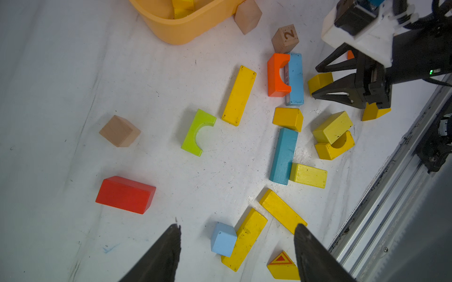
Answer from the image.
For a person facing the camera, which one is on their right, the yellow bar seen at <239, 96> or the red block seen at <124, 194>?

the red block

If this photo were mirrored horizontally, would the yellow bar appear to the left or right of the red block seen at <124, 194>?

left

